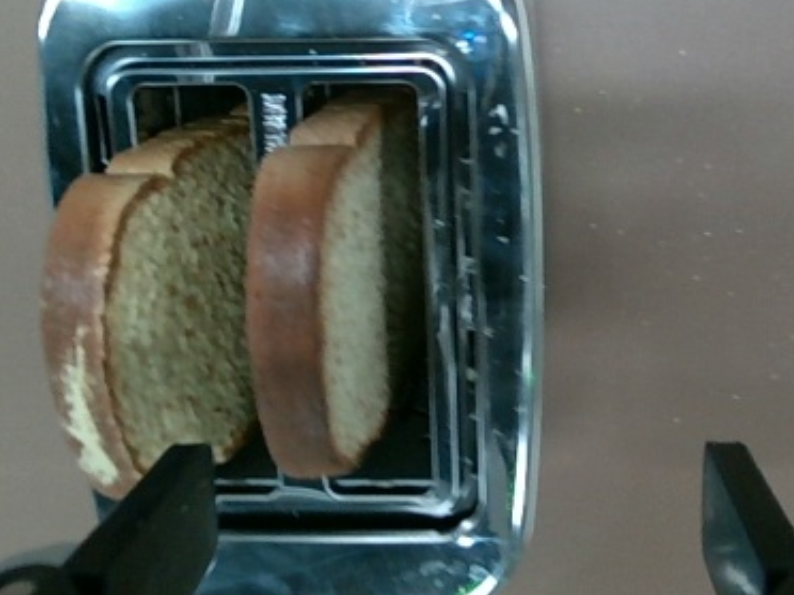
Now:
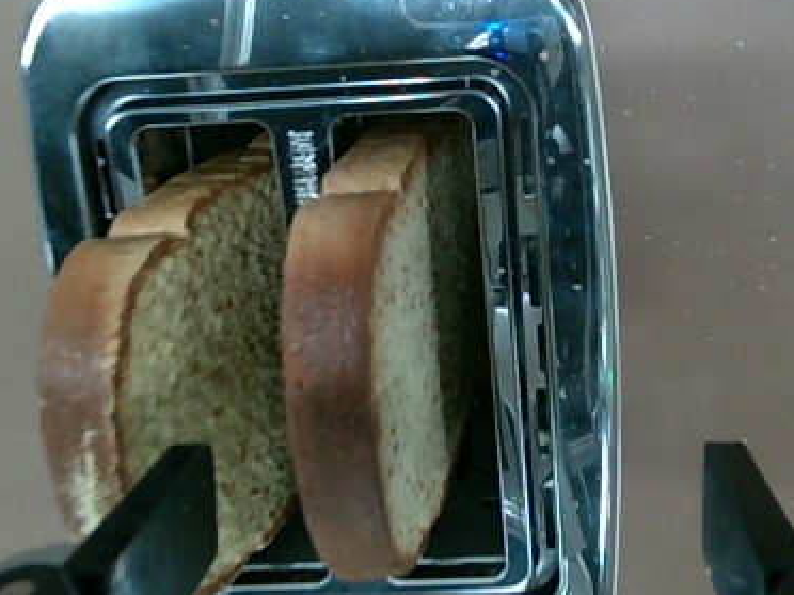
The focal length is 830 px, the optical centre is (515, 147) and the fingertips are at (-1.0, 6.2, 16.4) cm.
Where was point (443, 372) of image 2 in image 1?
[389, 316]
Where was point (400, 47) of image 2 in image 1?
[361, 27]
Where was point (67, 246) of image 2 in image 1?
[68, 181]
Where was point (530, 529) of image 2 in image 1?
[456, 457]
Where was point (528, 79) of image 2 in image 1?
[468, 60]
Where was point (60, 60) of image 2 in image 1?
[72, 24]
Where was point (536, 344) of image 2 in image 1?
[467, 289]
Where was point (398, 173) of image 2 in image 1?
[353, 132]
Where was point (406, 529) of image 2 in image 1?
[344, 434]
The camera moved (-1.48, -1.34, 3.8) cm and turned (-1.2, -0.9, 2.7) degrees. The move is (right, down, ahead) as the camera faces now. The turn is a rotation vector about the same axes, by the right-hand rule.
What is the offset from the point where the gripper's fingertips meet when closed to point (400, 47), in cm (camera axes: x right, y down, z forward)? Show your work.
In image 1: (361, 27)
Lens distortion: small
With the camera's turn undone = (361, 27) rotated by (1.2, 0.9, -2.7) degrees = (368, 17)
Shift in x = 368 - 400 = -32 px
Pixels from centre = 368 - 515 = -147 px
Depth = (focal length × move right - pixels from centre × move ahead) / shift = (830 × (-1.48) - (-147) × 3.8) / (-32) = (-1228.4 - (-558.6)) / (-32) = -669.8 / (-32) = 20.9 cm
Right of the camera = (x - centre x) × depth / focal length = (400 - 515) × 20.9 / 830 = -2.9 cm
Down from the camera = (y - centre y) × depth / focal length = (47 - 147) × 20.9 / 830 = -2.5 cm
Offset = (right, down, depth) - fingertips = (-2.9, -2.5, 20.9) - (-1.0, 6.2, 16.4) = (-1.9, -8.7, 4.5) cm
Is that point where the fingertips would close? no
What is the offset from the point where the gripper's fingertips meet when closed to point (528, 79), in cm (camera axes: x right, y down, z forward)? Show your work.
In image 1: (468, 60)
Lens distortion: small
With the camera's turn undone = (468, 60) rotated by (1.2, 0.9, -2.7) degrees = (477, 44)
Shift in x = 477 - 528 = -51 px
Pixels from centre = 477 - 515 = -38 px
Depth = (focal length × move right - pixels from centre × move ahead) / shift = (830 × (-1.48) - (-38) × 3.8) / (-51) = (-1228.4 - (-144.4)) / (-51) = -1084 / (-51) = 21.3 cm
Right of the camera = (x - centre x) × depth / focal length = (528 - 515) × 21.3 / 830 = 0.3 cm
Down from the camera = (y - centre y) × depth / focal length = (79 - 147) × 21.3 / 830 = -1.7 cm
Offset = (right, down, depth) - fingertips = (0.3, -1.7, 21.3) - (-1.0, 6.2, 16.4) = (1.3, -7.9, 4.9) cm
Is that point where the fingertips would close? no
